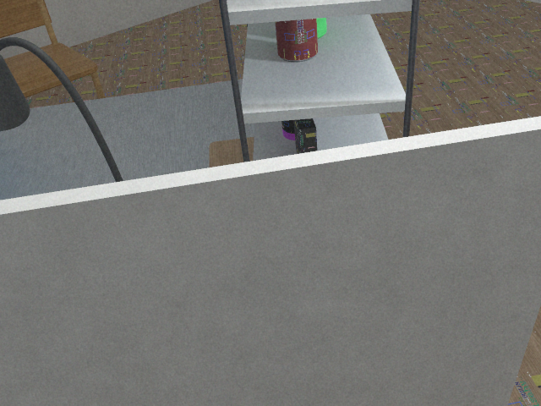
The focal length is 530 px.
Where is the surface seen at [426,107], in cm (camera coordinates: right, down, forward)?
(79.9, -48.8, 266.7)

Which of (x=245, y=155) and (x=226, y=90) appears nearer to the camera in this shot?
(x=245, y=155)

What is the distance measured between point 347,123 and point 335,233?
2.039ft

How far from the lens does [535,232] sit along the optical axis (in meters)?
0.525

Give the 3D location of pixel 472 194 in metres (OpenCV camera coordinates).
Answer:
(0.188, -0.008, 0.482)

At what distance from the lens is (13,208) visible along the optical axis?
0.428 metres

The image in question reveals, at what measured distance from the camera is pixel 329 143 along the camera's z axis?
3.334 feet

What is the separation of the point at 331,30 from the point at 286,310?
69.9 cm

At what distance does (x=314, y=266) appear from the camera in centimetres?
50.9

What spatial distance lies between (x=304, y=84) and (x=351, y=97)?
9.3 cm

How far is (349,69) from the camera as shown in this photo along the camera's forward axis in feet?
2.973

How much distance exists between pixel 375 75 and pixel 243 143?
0.253 metres

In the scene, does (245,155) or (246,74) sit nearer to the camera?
(245,155)

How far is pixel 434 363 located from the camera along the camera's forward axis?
0.642 m

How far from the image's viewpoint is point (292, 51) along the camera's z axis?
934 millimetres

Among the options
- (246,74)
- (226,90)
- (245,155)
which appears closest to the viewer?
(245,155)

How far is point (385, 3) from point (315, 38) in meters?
0.241

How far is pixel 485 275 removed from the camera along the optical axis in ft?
1.819

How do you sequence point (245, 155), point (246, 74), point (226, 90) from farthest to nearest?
point (226, 90), point (246, 74), point (245, 155)

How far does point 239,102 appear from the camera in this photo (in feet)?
2.627

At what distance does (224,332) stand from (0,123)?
0.533 meters

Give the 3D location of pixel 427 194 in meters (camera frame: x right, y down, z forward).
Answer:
(0.143, -0.007, 0.474)
